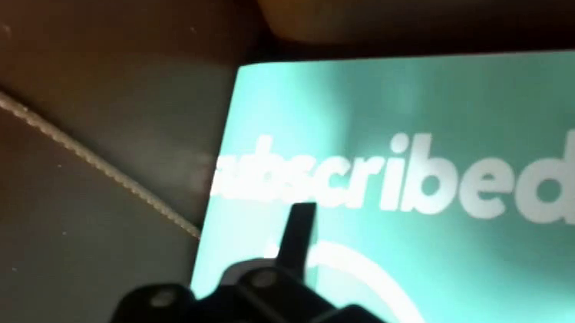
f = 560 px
<question>Quick one: depth of the point at (x=132, y=47) (inches)?</question>
<answer>Approx. 8.2 inches.</answer>
<question>From the point at (x=229, y=94), how far is the point at (x=75, y=156) (inches)?</question>
<answer>Approx. 2.8 inches.</answer>
<question>From the camera's point of view, which is nearer: the point at (x=149, y=297) or the point at (x=31, y=120)?</question>
<answer>The point at (x=149, y=297).</answer>
<question>In this picture, how far from the camera is the point at (x=118, y=39) (inches)?</question>
<answer>Approx. 8.0 inches.</answer>
<question>Find which of the point at (x=75, y=156) and the point at (x=229, y=94) lies farther from the camera.</question>
<answer>The point at (x=229, y=94).</answer>
<question>How far is the point at (x=149, y=297) away from the point at (x=118, y=39) (inches)?</question>
<answer>Approx. 4.7 inches.</answer>
<question>In three-dimensional space, how far apart are the point at (x=31, y=120) and the point at (x=132, y=47) (inches)?</question>
<answer>Approx. 1.7 inches.</answer>
